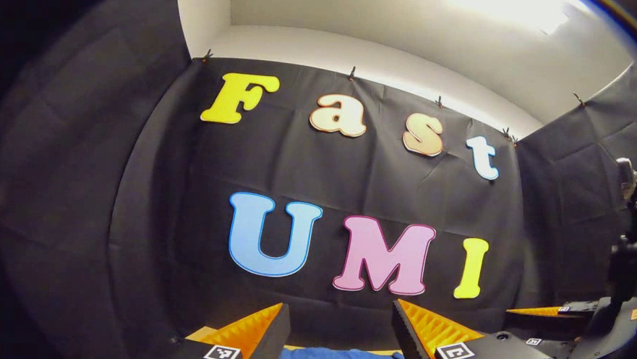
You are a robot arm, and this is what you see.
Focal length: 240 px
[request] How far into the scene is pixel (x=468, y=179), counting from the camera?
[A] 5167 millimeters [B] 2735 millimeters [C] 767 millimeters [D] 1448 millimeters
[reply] [C]
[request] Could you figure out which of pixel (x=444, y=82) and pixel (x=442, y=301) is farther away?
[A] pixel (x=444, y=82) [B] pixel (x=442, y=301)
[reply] [A]
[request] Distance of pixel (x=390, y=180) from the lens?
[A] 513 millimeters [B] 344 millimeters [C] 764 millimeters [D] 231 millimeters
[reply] [C]
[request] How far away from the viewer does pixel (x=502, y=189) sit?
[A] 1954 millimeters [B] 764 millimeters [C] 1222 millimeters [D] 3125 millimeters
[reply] [B]
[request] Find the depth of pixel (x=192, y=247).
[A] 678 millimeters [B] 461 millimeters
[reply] [A]
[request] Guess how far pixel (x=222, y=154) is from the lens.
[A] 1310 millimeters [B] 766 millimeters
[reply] [B]
